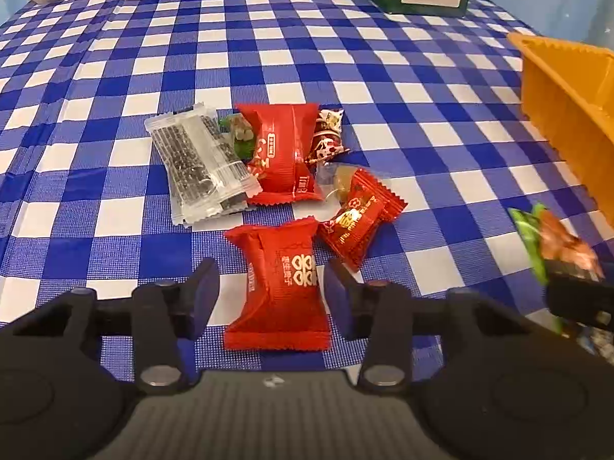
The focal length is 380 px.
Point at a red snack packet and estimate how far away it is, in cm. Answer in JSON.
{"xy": [284, 312], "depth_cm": 15.2}
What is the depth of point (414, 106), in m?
0.296
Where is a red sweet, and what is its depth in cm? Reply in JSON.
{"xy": [369, 203], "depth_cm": 19.5}
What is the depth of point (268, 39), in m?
0.364
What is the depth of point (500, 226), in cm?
21.1
